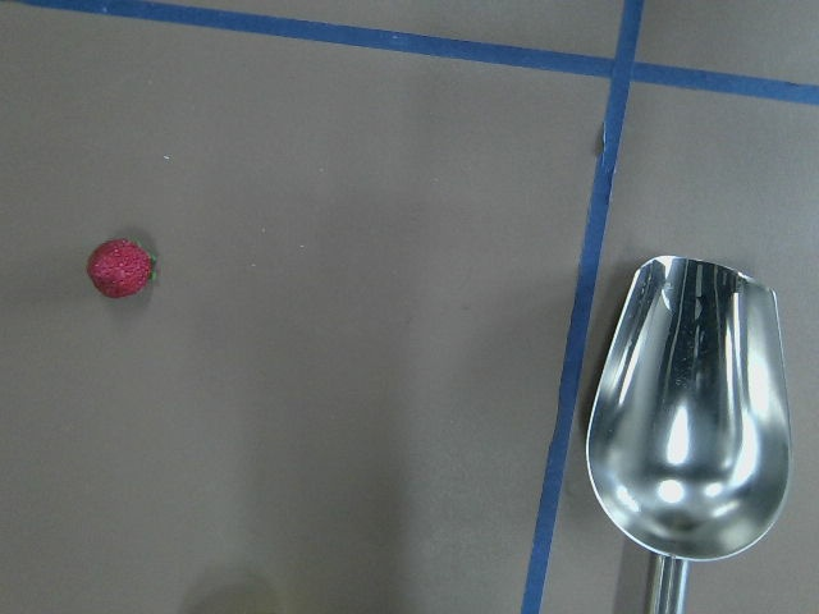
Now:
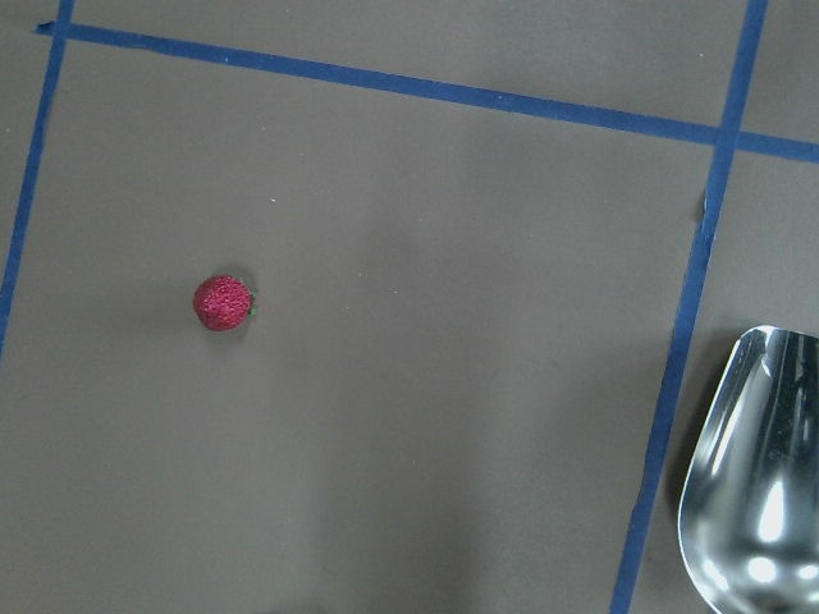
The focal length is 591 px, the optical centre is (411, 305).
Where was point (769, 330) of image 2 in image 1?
[669, 260]
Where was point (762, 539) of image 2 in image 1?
[670, 462]
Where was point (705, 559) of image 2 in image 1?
[618, 486]
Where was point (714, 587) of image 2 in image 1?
[628, 512]
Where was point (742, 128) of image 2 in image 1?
[637, 59]
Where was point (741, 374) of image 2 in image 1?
[643, 304]
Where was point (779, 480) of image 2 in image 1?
[684, 404]
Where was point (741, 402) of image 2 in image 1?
[644, 331]
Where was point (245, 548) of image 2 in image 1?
[167, 518]
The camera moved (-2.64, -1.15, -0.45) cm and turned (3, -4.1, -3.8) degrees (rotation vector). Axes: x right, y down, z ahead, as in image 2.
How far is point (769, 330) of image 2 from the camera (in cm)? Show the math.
Same point in image 1: (669, 260)
Lens distortion: small
With the camera's turn undone = (669, 260) rotated by (-3, 4.1, 3.8) degrees = (722, 309)
Shift in x = 722 - 769 = -47 px
Pixels from centre = 722 - 411 = 311 px
Depth = (focal length × move right - pixels from centre × move ahead) / shift = (591 × (-2.64) - 311 × (-0.45)) / (-47) = (-1560.24 - (-139.95)) / (-47) = -1420.29 / (-47) = 30.2 cm
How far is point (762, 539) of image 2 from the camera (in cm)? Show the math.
Same point in image 1: (670, 462)
Lens distortion: small
With the camera's turn undone = (670, 462) rotated by (-3, 4.1, 3.8) degrees = (714, 521)
Shift in x = 714 - 762 = -48 px
Pixels from centre = 714 - 411 = 303 px
Depth = (focal length × move right - pixels from centre × move ahead) / shift = (591 × (-2.64) - 303 × (-0.45)) / (-48) = (-1560.24 - (-136.35)) / (-48) = -1423.89 / (-48) = 29.7 cm
